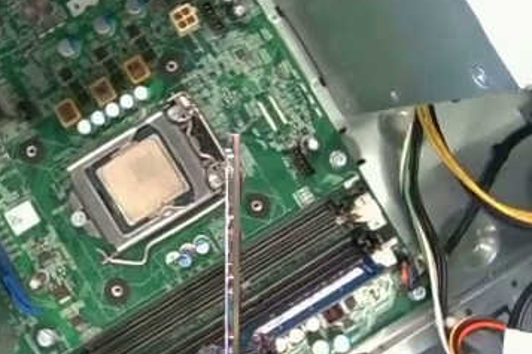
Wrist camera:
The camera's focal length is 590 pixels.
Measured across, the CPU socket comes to five centimetres.
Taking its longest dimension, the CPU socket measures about seven centimetres.
